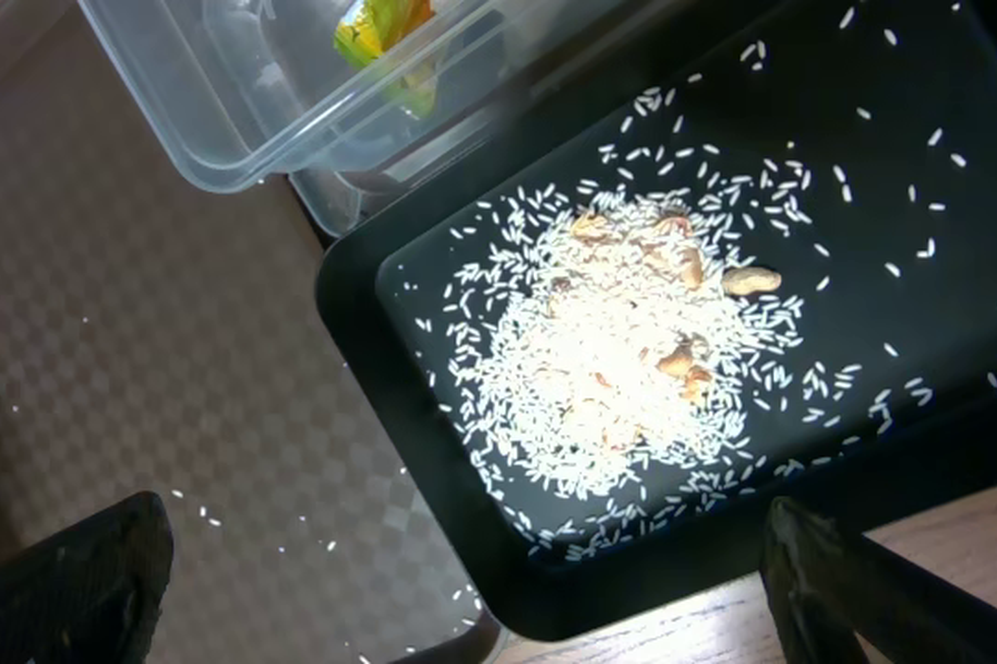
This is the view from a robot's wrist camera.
Operator: am i left of the black tray located at (936, 82)
Robot: Yes
Operator: how far do the fingers have to go forward to get to the black tray located at (936, 82)
A rough figure will do.
Robot: 158 mm
